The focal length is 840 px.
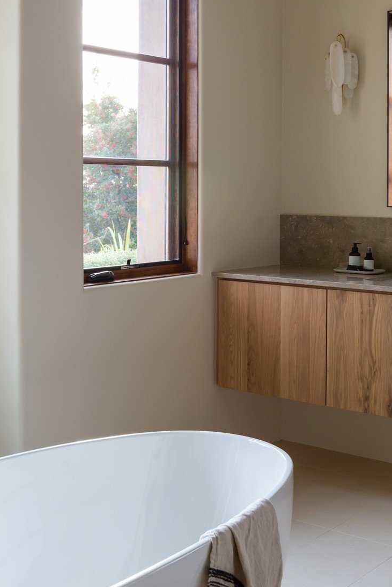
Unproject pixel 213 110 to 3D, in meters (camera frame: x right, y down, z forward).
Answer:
(0.08, -0.87, 3.91)

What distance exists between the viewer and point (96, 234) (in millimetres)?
3546

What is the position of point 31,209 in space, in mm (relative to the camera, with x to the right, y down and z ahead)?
(-610, -316, 3142)

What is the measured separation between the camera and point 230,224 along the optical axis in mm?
4085

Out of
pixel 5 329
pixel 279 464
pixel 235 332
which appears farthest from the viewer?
pixel 235 332

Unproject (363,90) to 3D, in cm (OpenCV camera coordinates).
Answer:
(82, -100, 401)

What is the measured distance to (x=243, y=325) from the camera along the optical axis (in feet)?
12.9

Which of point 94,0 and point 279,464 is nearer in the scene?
point 279,464

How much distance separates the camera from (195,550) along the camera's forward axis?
1748mm

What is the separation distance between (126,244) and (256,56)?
124 cm

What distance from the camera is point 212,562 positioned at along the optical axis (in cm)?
177

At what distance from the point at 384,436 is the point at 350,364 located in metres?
0.71

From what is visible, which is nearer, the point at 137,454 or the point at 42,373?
the point at 137,454

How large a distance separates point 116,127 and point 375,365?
1.49 metres

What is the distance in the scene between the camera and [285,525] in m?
2.06

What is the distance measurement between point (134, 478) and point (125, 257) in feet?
4.42

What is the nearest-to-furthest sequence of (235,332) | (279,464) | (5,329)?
(279,464) < (5,329) < (235,332)

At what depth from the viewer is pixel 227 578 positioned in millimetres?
1791

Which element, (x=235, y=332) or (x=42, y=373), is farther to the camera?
(x=235, y=332)

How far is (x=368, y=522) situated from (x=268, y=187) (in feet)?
5.71

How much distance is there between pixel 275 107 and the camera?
4.30 m

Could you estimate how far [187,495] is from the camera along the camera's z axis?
255 centimetres

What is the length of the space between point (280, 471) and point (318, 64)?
2538 mm
